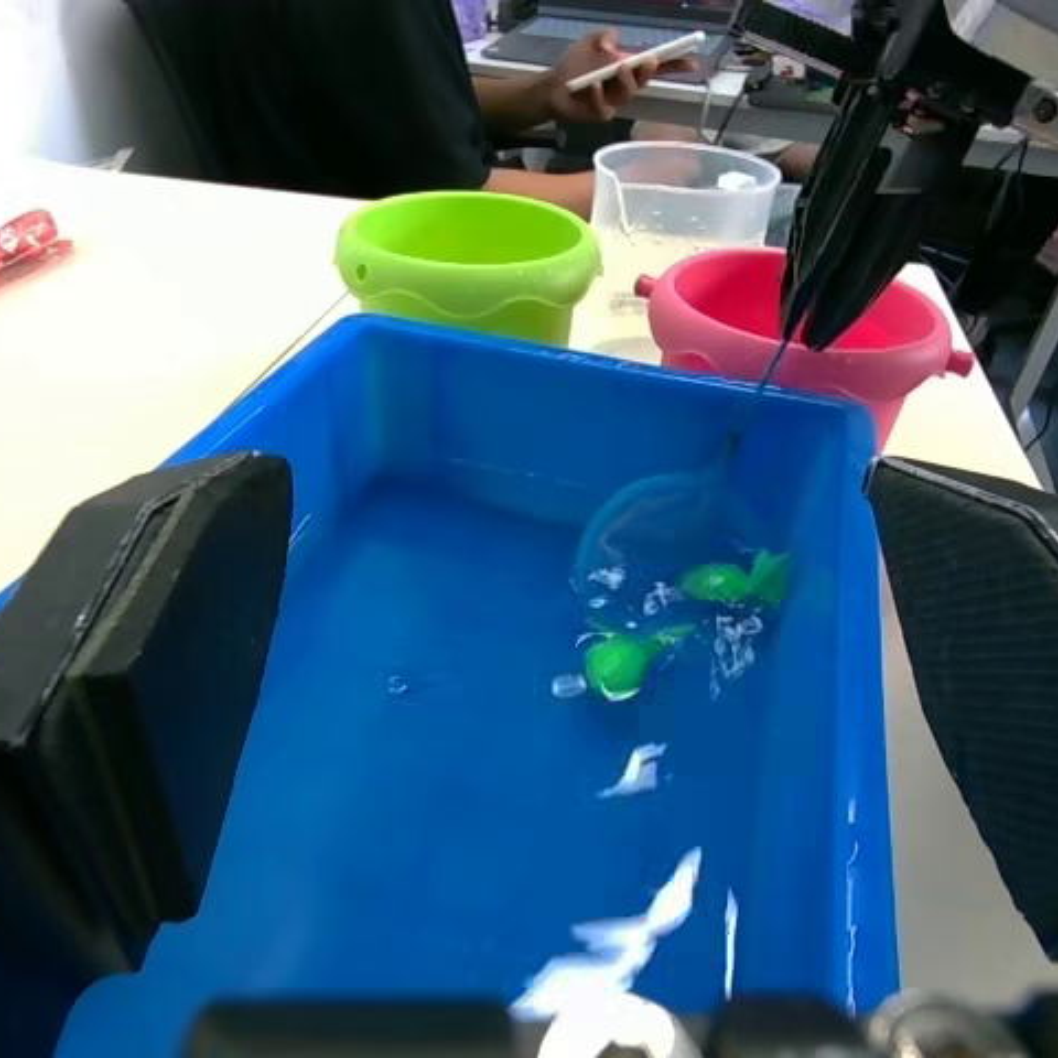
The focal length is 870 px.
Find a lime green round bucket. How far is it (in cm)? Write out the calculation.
Pixel: (505, 285)
Endpoints: (341, 238), (591, 279)
Size in the image = sqrt((591 - 341)^2 + (279 - 238)^2) = 253 px
Actual size ≈ 10.5 cm
Distance = focal length * actual size / size in the image = 870 * 10.5 / 253 = 36.1 cm
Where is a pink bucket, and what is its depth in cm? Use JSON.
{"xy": [697, 329], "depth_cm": 28.9}
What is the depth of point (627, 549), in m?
0.31
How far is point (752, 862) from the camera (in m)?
0.21
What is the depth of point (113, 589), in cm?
6.2
